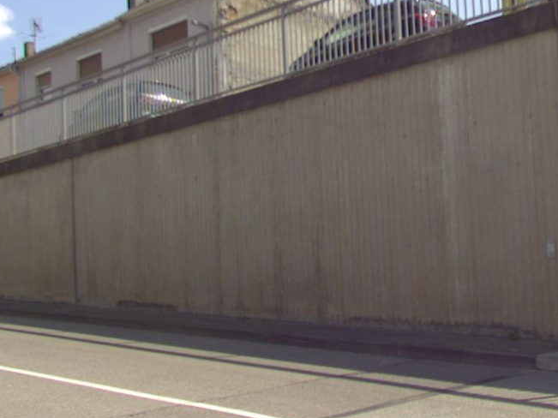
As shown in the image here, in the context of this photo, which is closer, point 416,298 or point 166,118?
point 416,298

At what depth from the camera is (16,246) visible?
21054 mm

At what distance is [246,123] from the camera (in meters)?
14.9

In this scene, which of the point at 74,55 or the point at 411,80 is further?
the point at 74,55

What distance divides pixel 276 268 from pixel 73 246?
21.5ft

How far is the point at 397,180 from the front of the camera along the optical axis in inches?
481

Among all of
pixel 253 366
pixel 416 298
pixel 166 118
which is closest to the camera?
pixel 253 366

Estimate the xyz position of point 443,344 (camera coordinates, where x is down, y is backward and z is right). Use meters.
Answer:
(1.64, -10.39, 2.05)

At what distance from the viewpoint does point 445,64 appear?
11.6 m

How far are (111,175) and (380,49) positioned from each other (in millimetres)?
7529

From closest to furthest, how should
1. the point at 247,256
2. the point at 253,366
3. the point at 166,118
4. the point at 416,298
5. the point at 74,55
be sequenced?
the point at 253,366 < the point at 416,298 < the point at 247,256 < the point at 166,118 < the point at 74,55

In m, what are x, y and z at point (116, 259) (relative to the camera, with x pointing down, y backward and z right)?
(0.99, -17.80, -3.23)

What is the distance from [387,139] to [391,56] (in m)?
1.16

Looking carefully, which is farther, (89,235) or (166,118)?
(89,235)

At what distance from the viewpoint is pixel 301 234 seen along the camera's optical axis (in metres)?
13.7

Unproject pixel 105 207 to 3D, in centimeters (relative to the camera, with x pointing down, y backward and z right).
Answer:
(-2, -1820, -350)

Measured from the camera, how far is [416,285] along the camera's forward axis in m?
11.9

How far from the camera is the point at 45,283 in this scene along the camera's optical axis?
1986 cm

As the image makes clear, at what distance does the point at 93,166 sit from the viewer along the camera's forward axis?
18522 millimetres

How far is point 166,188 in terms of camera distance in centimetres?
1656

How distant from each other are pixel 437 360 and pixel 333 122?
452cm

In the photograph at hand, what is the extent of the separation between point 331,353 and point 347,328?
1564mm

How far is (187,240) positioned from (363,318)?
458 cm
